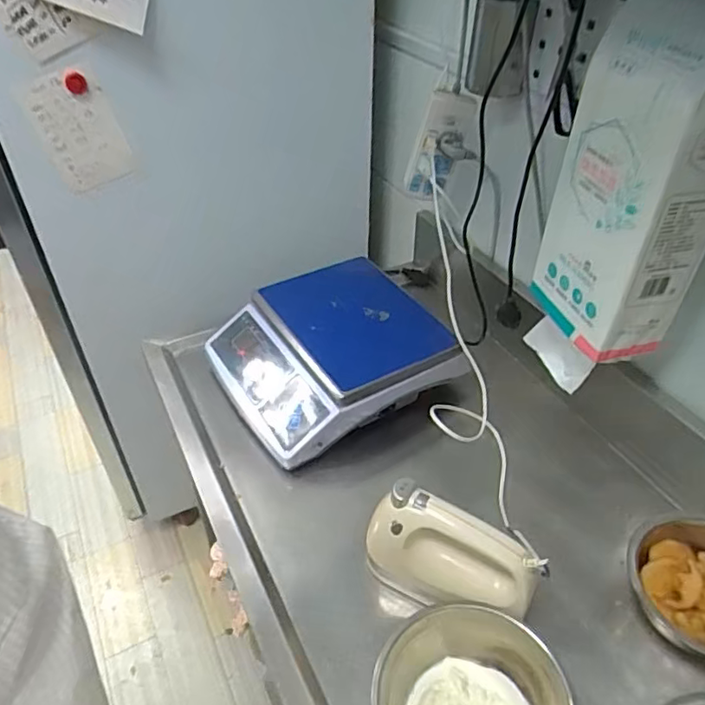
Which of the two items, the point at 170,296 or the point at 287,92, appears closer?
the point at 287,92

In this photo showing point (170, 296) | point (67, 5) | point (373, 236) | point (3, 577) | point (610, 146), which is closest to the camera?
point (3, 577)

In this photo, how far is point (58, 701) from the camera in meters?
0.31

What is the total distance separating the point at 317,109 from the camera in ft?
3.58

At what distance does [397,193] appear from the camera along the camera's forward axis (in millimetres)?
1212

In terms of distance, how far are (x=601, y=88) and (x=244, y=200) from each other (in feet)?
2.92

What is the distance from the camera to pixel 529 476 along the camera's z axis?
0.88 m

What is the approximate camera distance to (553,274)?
0.72m

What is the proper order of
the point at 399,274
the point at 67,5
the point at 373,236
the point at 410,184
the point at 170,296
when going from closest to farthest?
the point at 67,5, the point at 410,184, the point at 399,274, the point at 373,236, the point at 170,296

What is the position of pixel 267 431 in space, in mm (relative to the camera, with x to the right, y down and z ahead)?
(-122, 113, 838)

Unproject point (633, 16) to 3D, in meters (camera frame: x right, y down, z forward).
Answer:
(0.270, -0.324, 0.558)

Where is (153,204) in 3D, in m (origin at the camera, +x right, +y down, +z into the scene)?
(-0.468, -0.348, 1.373)

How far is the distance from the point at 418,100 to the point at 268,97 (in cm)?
27.2

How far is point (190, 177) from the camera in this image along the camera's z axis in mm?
1285

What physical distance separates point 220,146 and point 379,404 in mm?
681

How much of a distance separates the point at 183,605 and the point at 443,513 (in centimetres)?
104.6

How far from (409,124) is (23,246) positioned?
28.36 inches

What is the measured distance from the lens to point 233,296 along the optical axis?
156.8 centimetres

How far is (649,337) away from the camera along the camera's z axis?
66.7 cm

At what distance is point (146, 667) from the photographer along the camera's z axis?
1329mm

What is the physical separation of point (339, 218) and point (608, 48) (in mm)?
845

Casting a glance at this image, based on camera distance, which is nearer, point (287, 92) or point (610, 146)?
point (610, 146)

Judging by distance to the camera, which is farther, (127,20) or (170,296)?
(170,296)
